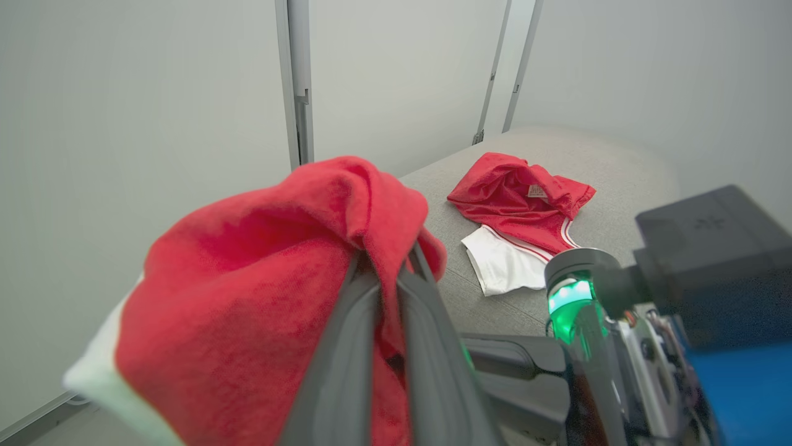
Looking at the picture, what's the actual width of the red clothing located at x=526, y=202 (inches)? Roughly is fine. 4 in wide.
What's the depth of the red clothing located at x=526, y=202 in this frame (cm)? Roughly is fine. 47 cm, roughly.
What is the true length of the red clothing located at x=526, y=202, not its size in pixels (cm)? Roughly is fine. It comes to about 18 cm.
